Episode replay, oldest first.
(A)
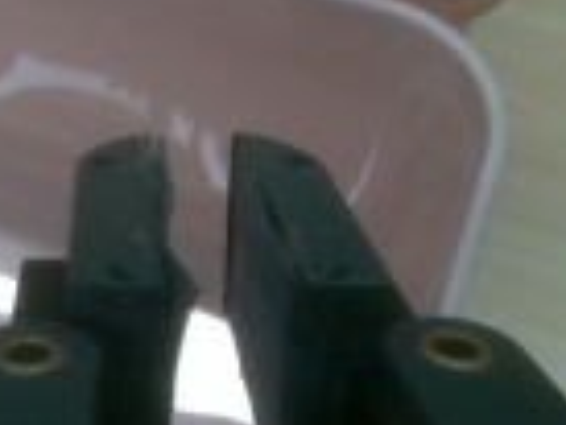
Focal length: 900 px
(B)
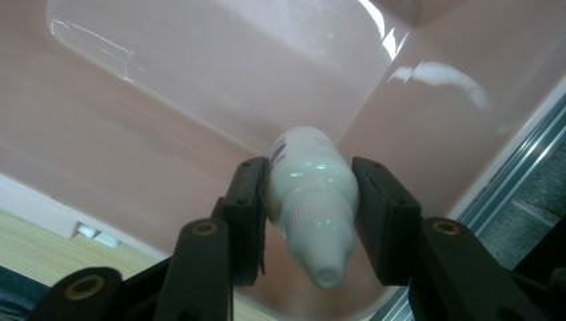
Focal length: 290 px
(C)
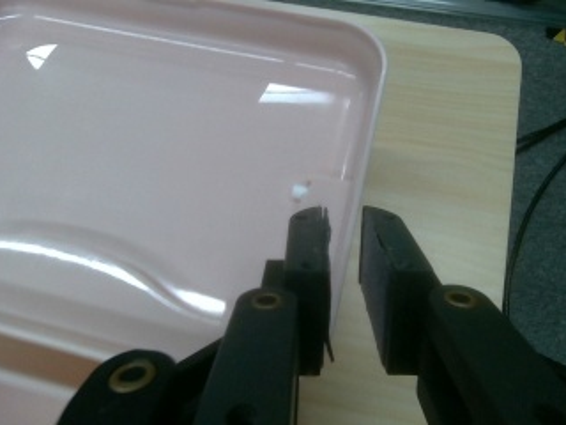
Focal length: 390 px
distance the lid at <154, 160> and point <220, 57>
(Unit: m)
0.061
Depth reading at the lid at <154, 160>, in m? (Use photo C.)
0.187
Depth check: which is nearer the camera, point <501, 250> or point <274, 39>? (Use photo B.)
point <274, 39>
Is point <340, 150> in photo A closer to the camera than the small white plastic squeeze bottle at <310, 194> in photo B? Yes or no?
no
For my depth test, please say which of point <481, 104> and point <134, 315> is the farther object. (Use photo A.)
point <481, 104>
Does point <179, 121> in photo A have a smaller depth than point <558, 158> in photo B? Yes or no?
yes
